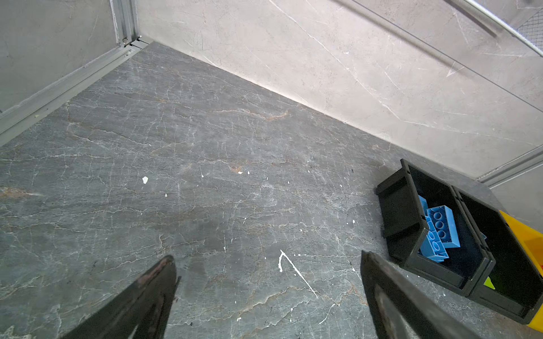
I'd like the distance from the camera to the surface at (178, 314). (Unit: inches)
roughly 7.3 in
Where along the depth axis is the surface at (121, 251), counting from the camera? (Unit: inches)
roughly 7.8 in
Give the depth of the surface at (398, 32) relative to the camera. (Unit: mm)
roughly 420 mm
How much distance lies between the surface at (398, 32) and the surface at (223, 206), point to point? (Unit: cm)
roughly 50.2 cm
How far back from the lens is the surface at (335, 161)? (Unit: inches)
roughly 16.6 in
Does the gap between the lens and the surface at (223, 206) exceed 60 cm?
nope
